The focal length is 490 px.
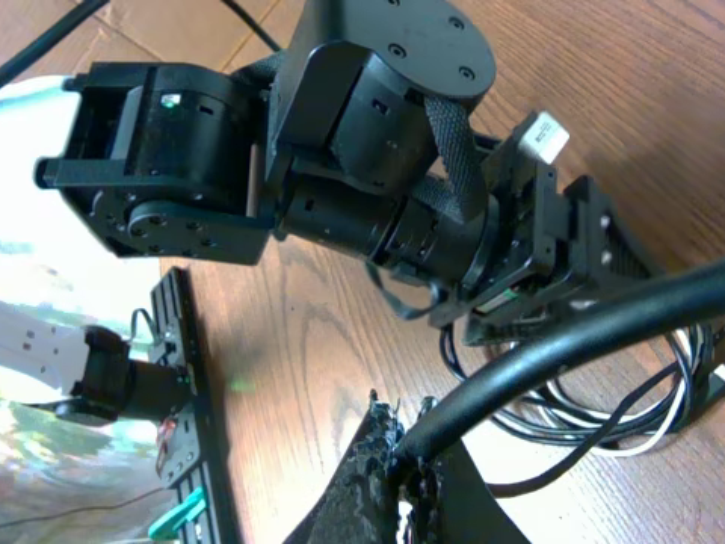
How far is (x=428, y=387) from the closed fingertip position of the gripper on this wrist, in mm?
307

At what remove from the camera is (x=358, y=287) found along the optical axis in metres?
0.484

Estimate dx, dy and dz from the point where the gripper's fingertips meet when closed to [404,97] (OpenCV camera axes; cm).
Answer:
(0.8, -9.2, 6.6)

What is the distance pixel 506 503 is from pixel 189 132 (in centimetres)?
29.5

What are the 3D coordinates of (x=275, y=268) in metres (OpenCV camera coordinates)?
(-0.101, -0.004, 0.585)

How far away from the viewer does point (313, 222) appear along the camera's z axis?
22.0 cm

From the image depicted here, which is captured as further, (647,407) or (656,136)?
(656,136)

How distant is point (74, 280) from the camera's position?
1093 millimetres

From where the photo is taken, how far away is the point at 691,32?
1.131 feet

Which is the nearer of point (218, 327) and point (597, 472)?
point (597, 472)

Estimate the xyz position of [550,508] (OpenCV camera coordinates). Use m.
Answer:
(0.120, 0.150, 0.303)

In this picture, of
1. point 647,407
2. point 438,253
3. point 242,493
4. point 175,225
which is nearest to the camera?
point 175,225

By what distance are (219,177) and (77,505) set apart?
176.3cm

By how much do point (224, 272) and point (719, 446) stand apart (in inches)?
21.95

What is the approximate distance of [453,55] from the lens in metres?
0.173

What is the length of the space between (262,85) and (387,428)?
0.607ft

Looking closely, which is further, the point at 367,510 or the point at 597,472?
the point at 597,472

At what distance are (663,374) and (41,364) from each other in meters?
0.488

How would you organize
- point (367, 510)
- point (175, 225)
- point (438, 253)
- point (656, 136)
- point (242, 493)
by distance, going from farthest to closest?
point (242, 493) > point (656, 136) > point (438, 253) > point (175, 225) > point (367, 510)

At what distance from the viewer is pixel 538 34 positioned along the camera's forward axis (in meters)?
0.442

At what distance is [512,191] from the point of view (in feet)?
0.808

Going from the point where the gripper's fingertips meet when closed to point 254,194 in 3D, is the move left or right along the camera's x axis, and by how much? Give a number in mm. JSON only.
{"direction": "left", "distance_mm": 51}

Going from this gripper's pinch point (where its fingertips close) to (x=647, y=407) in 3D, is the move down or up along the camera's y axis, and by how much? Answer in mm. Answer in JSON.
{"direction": "down", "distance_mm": 48}

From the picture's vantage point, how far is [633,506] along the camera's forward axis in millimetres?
273

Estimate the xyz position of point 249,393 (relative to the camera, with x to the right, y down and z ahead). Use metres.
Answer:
(-0.120, 0.131, 0.539)

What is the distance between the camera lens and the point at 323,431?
0.450 m

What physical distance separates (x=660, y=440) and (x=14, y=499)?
1.733 metres
